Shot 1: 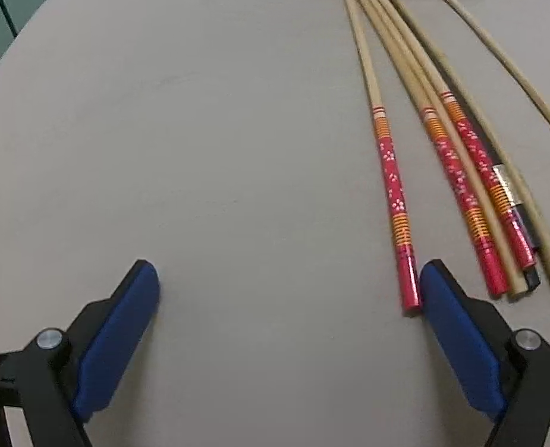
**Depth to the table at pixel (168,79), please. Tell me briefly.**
Roughly 17.5 centimeters.

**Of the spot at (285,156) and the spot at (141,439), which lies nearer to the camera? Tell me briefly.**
The spot at (141,439) is closer.

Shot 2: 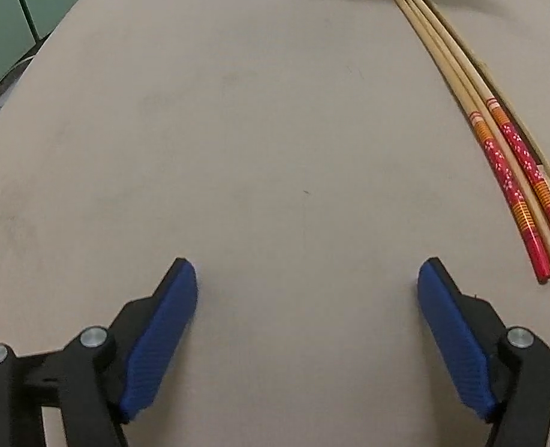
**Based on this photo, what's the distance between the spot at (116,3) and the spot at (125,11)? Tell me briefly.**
Estimated: 2.4 centimeters.

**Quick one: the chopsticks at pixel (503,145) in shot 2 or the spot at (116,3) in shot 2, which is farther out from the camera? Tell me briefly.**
The spot at (116,3) in shot 2.

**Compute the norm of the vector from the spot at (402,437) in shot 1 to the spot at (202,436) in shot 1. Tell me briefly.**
The distance is about 6.0 centimeters.

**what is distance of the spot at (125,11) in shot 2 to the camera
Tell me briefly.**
The camera is 23.8 centimeters from the spot at (125,11) in shot 2.

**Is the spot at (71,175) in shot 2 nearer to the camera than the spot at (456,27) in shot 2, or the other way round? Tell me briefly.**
It's the spot at (71,175) in shot 2.

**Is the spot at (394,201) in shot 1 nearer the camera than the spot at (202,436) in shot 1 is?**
no

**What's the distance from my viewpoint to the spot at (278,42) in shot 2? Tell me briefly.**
Approximately 20.0 centimeters.

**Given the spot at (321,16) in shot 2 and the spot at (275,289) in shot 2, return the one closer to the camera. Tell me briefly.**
The spot at (275,289) in shot 2, it seems.

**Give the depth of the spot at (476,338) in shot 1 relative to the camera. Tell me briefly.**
I'd say 7.5 centimeters.

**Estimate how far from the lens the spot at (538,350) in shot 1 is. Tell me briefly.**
It's about 6.5 centimeters away.

